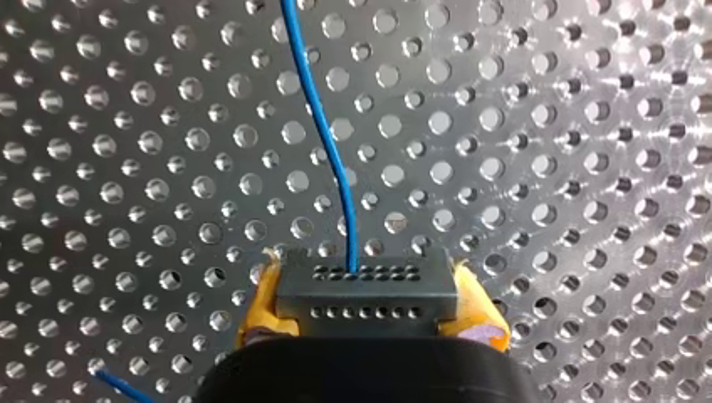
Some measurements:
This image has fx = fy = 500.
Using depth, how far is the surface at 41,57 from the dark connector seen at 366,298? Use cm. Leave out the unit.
17.9
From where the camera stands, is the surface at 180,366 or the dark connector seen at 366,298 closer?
dark connector seen at 366,298
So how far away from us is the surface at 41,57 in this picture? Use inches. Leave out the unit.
8.2
